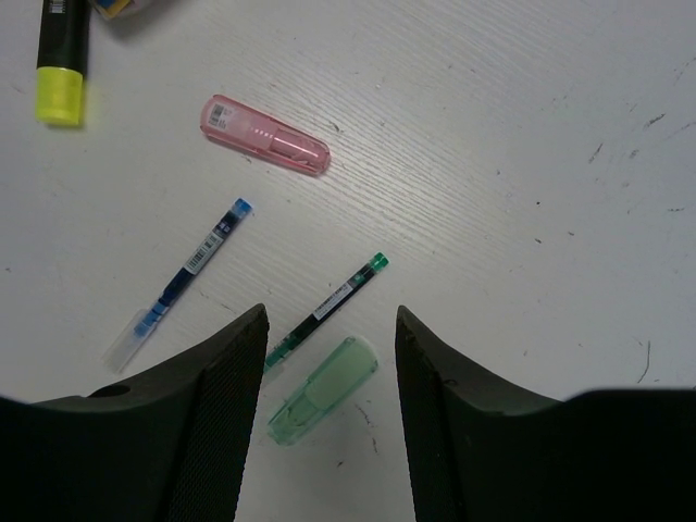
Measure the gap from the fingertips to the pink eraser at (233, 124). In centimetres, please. 17.3
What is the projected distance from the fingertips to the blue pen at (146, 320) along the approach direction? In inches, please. 2.6
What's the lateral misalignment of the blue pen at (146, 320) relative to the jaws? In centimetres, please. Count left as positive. 12.6
